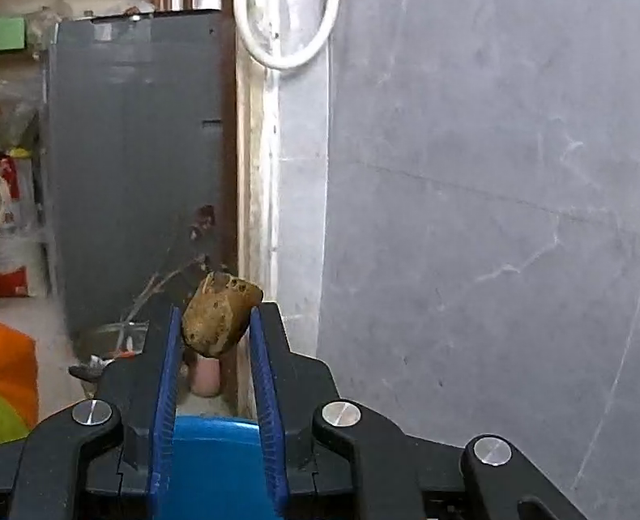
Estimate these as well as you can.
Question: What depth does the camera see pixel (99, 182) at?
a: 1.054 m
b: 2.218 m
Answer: a

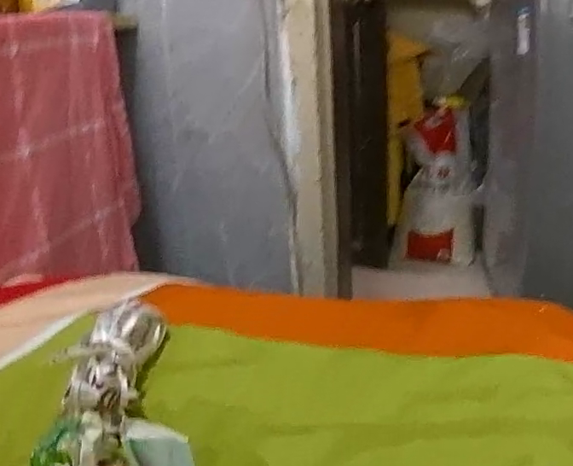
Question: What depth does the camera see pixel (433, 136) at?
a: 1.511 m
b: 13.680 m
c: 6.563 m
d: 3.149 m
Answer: a

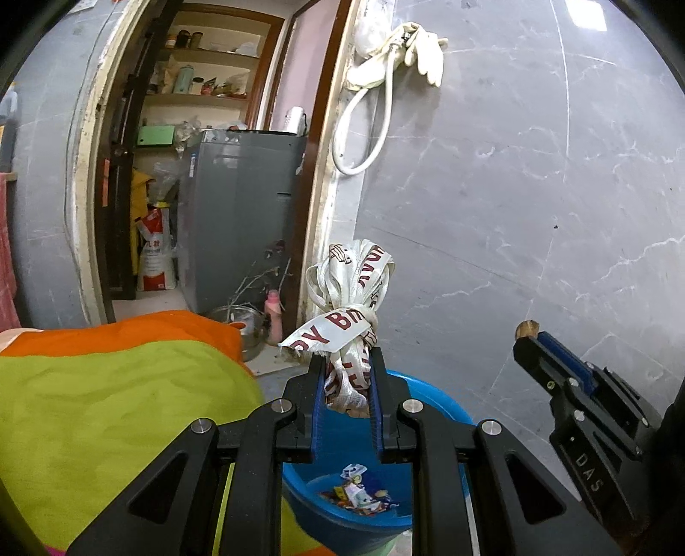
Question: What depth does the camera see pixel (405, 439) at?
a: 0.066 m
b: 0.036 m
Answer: a

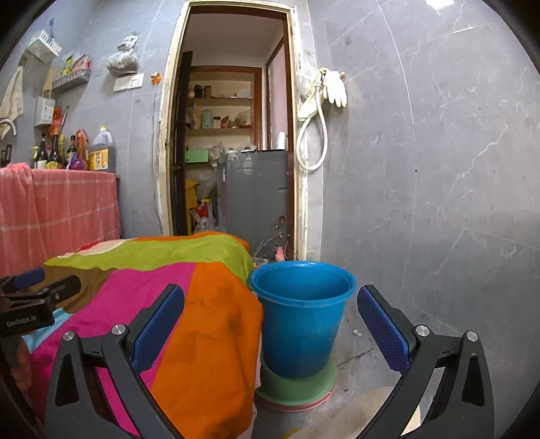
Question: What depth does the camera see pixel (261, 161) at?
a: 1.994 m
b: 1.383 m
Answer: b

